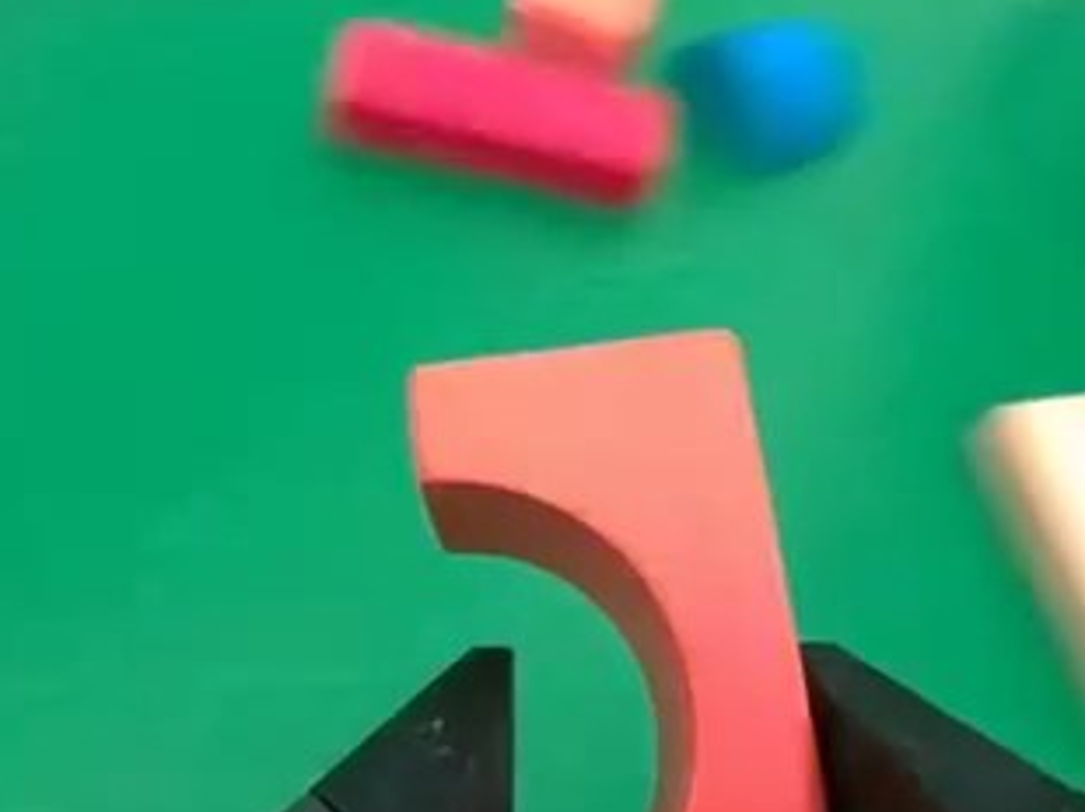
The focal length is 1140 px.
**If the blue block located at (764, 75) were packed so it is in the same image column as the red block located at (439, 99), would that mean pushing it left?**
yes

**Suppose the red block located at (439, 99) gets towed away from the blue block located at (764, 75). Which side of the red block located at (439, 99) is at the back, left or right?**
right

